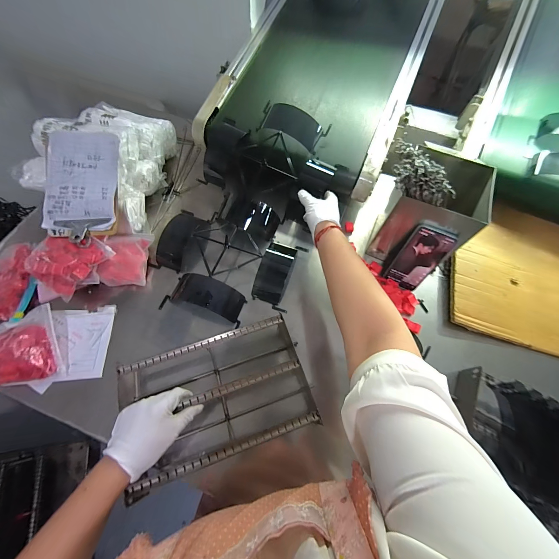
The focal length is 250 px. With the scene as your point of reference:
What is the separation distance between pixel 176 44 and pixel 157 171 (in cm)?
134.7

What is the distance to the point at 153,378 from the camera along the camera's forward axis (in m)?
0.501

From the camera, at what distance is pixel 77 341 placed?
506 mm

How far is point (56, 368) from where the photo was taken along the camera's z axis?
0.469 m

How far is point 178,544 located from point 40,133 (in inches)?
29.84

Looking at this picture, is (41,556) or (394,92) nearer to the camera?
(41,556)

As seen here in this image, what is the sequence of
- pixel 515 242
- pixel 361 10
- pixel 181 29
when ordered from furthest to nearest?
pixel 181 29, pixel 361 10, pixel 515 242

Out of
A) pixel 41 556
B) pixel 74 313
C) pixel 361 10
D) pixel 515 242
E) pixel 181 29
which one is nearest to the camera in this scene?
pixel 41 556

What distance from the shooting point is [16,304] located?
1.683 ft

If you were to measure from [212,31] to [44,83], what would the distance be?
2.991 ft

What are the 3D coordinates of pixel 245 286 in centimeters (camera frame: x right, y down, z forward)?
(-7.9, 1.7, 57.7)

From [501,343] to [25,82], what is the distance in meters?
2.038

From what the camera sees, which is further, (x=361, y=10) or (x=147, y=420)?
(x=361, y=10)

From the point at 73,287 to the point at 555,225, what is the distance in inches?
44.77

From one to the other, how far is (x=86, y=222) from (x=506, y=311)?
36.30 inches

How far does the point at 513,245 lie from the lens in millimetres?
630

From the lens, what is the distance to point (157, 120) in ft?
2.284

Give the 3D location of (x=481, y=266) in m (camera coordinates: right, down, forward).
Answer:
(0.482, -0.032, 0.603)

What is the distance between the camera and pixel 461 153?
0.631 metres

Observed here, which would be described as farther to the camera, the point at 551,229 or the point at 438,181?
the point at 551,229

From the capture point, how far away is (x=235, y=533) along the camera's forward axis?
9.81 inches

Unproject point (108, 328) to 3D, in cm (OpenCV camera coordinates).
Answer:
(-35.4, 10.1, 52.1)

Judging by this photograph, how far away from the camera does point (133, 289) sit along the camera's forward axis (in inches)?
22.86
